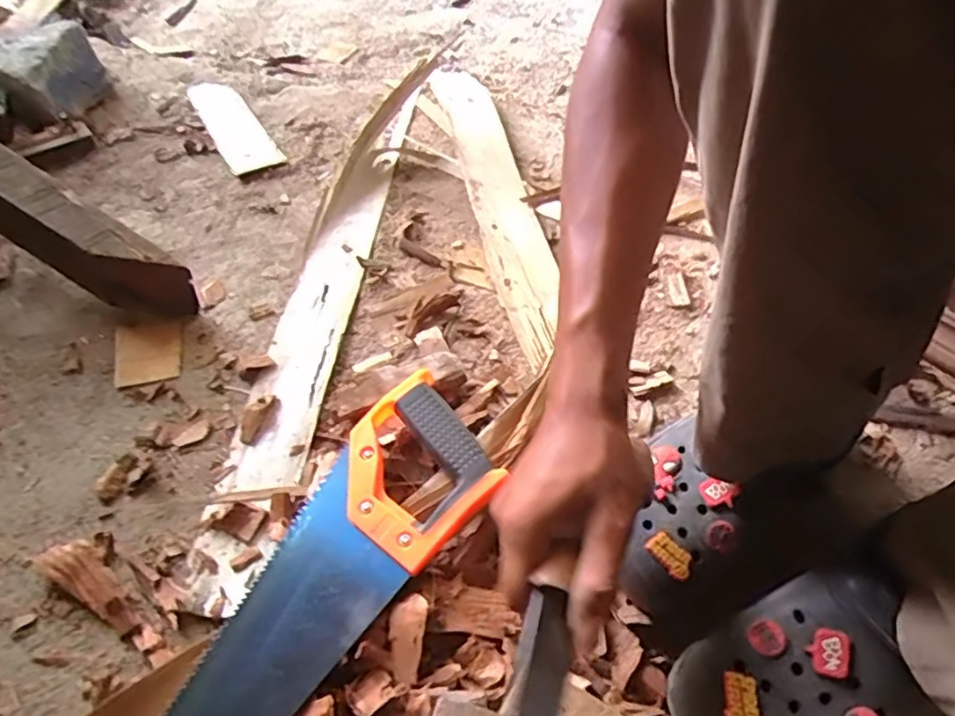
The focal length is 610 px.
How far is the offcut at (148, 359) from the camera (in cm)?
55.7
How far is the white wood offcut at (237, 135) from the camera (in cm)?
76.8
